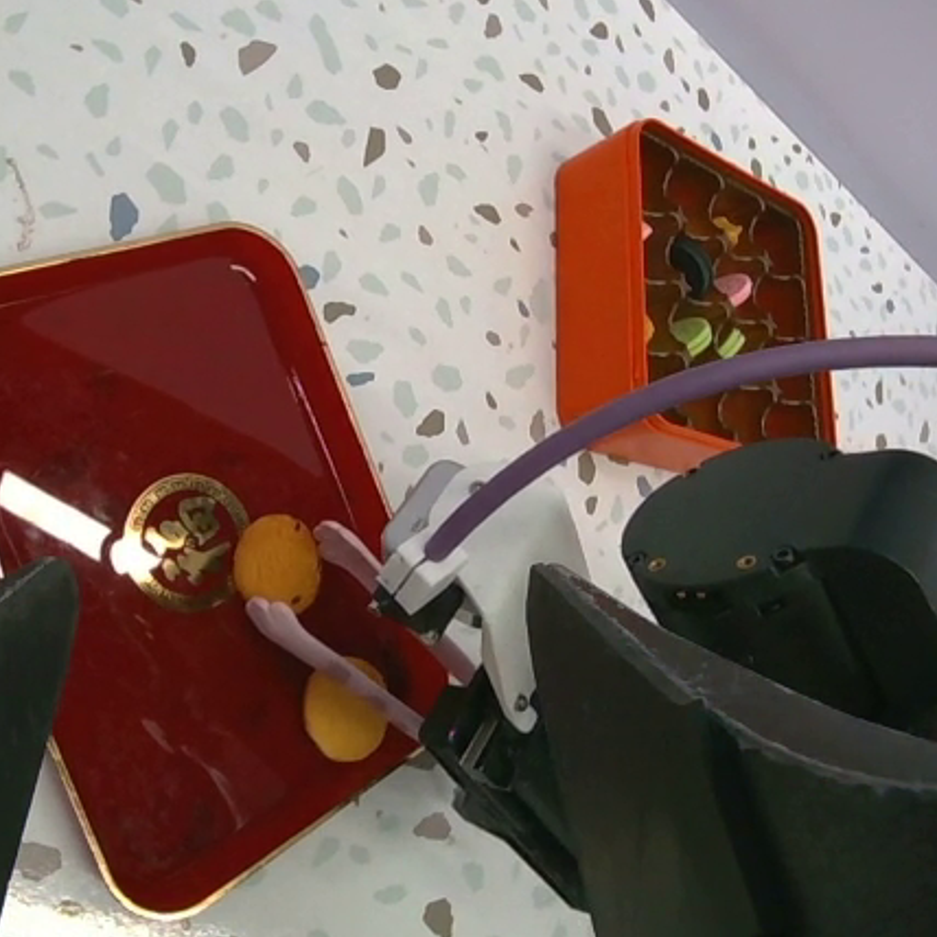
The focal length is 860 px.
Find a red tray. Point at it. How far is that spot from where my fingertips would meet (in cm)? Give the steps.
Where the fingertips would meet: pixel (299, 581), depth ≈ 14.8 cm
Red tray: pixel (93, 392), depth ≈ 33.6 cm
Ahead = object depth - fingertip depth = 33.6 - 14.8 = 18.8 cm
Right of the fingertips ≈ -9.2 cm
Down from the fingertips ≈ -4.3 cm
Straight-line distance = √(ahead² + right² + down²) = √(18.8² + (-9.2)² + (-4.3)²) = 21.4 cm
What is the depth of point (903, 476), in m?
0.178
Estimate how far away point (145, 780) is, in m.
0.317
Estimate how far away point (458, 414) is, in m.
0.438
